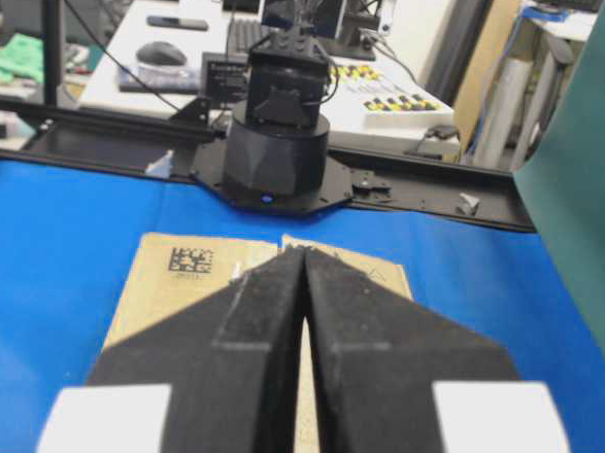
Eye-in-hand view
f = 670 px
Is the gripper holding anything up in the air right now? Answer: No, nothing can be seen lifted in the gripper.
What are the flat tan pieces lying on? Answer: A blue surface
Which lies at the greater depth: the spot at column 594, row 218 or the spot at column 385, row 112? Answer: the spot at column 385, row 112
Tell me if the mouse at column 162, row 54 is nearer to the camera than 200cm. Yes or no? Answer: yes
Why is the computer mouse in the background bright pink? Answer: It isn't pink; the mouse is dark, black or grey.
